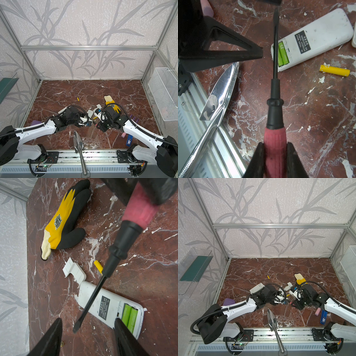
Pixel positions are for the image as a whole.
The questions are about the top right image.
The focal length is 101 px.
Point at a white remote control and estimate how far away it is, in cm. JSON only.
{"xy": [317, 38], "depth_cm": 16.8}
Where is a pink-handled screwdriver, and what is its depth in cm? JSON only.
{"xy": [274, 138], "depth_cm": 8.5}
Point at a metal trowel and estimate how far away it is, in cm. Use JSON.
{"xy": [221, 95], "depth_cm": 24.1}
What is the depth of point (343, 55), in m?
0.17
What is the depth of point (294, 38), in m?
0.18
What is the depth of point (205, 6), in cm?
26.5
